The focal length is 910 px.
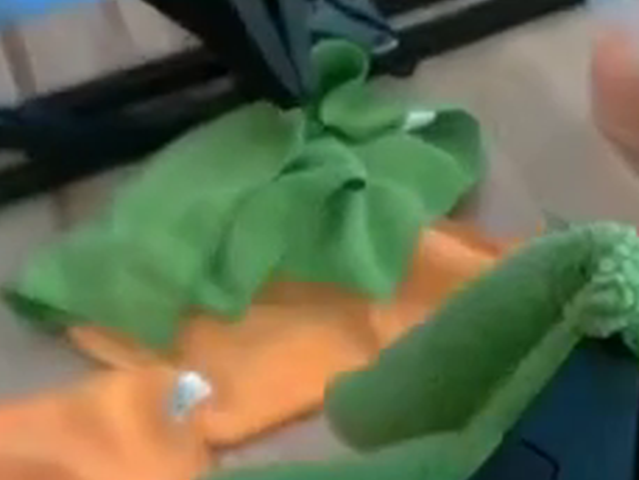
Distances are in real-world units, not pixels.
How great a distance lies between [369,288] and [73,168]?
24.3 cm

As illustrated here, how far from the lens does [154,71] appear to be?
69.7cm

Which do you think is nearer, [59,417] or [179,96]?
[59,417]

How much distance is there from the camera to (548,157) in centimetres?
62.1

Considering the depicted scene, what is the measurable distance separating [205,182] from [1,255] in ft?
0.474

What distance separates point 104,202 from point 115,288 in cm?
11.0

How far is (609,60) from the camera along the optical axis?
0.559 metres

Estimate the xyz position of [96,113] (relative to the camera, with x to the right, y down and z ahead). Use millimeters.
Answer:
(-147, -89, 682)

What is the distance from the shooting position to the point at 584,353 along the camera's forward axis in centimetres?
9.2

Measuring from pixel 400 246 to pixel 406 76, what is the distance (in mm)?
191

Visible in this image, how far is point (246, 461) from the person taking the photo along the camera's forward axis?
526 millimetres

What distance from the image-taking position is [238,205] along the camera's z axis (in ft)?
1.835

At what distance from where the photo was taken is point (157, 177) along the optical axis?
616mm

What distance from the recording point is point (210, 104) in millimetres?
677

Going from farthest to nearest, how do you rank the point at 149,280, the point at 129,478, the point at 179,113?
the point at 179,113
the point at 149,280
the point at 129,478

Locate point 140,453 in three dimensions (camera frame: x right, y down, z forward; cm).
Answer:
(-9.0, 11.4, 53.0)

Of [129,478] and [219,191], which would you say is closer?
[129,478]

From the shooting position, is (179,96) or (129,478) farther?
(179,96)

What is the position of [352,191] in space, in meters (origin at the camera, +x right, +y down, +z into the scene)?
(0.022, -0.030, 0.558)

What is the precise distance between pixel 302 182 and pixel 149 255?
0.313ft

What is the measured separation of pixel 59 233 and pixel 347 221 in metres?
0.204

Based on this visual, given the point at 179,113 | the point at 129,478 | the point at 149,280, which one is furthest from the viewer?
the point at 179,113

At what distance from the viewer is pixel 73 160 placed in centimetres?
66.3
